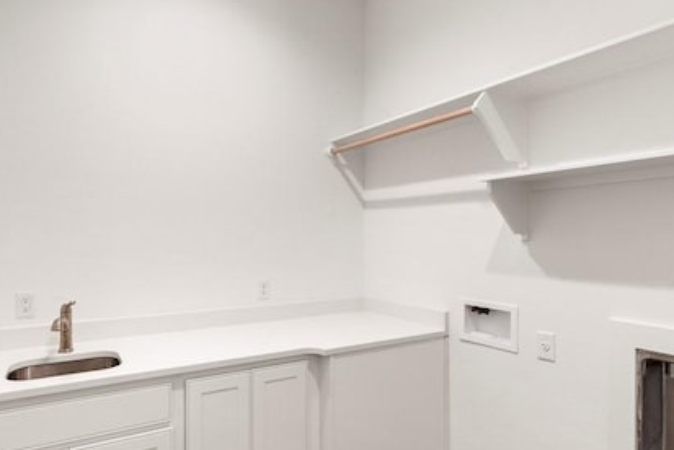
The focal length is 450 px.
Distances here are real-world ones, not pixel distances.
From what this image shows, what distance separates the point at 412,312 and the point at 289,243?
2.54 feet

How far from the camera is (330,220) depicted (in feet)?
9.09

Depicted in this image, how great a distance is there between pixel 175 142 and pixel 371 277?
140cm

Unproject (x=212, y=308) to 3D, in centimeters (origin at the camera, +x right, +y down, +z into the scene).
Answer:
(-65, 44, 229)

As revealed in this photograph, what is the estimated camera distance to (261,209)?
2.50 m

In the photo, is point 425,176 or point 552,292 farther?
point 425,176

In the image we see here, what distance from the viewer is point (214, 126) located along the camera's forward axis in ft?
7.71

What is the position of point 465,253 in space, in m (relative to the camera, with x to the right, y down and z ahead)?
(0.61, 0.14, 2.27)

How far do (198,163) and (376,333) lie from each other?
4.04 feet

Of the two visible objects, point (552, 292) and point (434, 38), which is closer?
point (552, 292)

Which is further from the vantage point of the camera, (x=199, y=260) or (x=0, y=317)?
(x=199, y=260)

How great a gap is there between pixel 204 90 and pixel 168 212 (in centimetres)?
66

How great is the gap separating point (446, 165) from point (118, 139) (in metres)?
1.61

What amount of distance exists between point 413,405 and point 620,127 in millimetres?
1431

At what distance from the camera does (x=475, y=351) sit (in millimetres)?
2215

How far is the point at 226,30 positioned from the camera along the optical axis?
2417 mm

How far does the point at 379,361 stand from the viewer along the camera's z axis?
2071mm

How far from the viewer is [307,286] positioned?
265 cm

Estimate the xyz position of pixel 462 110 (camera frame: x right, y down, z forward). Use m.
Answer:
(0.51, -0.48, 1.99)

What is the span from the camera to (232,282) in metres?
2.37

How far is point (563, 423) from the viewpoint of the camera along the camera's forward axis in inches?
73.5
